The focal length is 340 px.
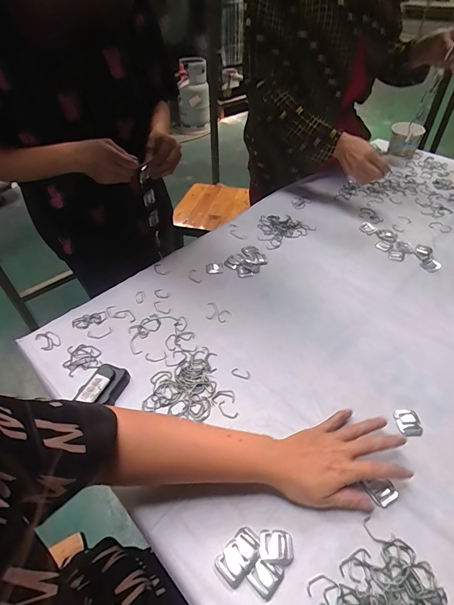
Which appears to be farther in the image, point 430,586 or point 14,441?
point 430,586

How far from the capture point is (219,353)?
0.552 m

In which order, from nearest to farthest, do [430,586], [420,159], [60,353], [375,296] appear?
1. [430,586]
2. [60,353]
3. [375,296]
4. [420,159]

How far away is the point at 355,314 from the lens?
2.014ft

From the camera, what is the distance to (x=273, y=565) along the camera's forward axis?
35.9 centimetres

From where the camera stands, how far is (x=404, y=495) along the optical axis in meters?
0.406

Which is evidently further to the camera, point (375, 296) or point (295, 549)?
point (375, 296)

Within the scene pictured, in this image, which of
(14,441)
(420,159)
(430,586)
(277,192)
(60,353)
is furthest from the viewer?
(420,159)

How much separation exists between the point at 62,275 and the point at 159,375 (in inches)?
40.27

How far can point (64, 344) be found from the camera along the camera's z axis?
571 mm

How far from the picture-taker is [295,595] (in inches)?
13.51

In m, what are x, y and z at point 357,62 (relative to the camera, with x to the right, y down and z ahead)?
(0.322, -0.591, 0.843)

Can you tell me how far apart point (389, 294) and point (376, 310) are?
58mm

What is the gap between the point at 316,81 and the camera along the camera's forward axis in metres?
0.843

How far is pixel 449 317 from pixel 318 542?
444 mm

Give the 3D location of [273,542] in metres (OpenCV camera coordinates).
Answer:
(0.050, 0.260, 0.371)

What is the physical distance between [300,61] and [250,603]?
3.239ft

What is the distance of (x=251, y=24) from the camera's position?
2.659ft

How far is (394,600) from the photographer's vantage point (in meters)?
0.335

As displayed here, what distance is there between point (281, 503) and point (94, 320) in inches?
16.35

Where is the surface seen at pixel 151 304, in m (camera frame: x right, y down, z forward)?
(-0.141, 0.003, 0.635)

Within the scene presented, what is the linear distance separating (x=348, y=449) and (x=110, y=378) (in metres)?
0.334

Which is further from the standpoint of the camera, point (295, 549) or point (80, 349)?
point (80, 349)
